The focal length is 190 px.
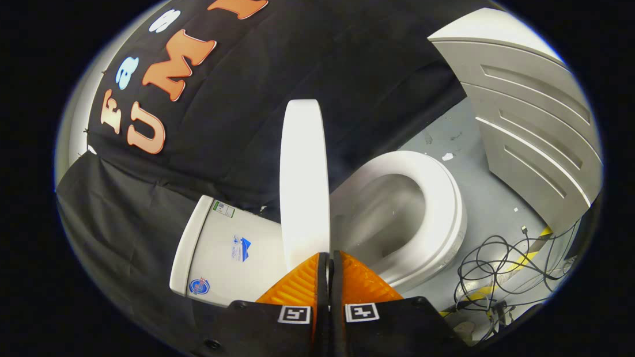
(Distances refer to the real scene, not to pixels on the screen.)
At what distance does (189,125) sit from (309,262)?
1.02m

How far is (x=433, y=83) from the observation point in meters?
0.77

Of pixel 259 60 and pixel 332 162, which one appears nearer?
pixel 259 60

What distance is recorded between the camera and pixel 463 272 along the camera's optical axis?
1.400ft

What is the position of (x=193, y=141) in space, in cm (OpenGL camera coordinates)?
(-68.4, 23.0, -86.2)

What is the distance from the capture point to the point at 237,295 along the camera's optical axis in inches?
12.93

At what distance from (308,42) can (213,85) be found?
488 millimetres

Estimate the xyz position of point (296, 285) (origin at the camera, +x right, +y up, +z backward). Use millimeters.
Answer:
(-13, -70, -91)

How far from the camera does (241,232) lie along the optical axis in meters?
0.49

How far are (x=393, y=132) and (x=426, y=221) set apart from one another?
2.880 feet

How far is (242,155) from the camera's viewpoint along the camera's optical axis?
99.0 cm

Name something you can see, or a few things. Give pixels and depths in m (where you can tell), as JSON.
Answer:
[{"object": "grey panelled cabinet", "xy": [536, 132]}, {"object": "black cloth wall", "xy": [329, 50], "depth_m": 0.661}, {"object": "toilet lid", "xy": [305, 177], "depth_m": 0.142}]

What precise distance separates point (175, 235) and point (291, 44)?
4.339 ft

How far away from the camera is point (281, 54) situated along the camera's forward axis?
2.132ft

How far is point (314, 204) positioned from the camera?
13.8cm

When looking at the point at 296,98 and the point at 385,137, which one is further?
the point at 385,137

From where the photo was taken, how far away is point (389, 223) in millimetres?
530

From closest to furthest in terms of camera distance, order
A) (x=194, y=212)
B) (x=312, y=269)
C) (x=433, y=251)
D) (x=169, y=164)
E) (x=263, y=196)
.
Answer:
(x=312, y=269)
(x=433, y=251)
(x=194, y=212)
(x=169, y=164)
(x=263, y=196)
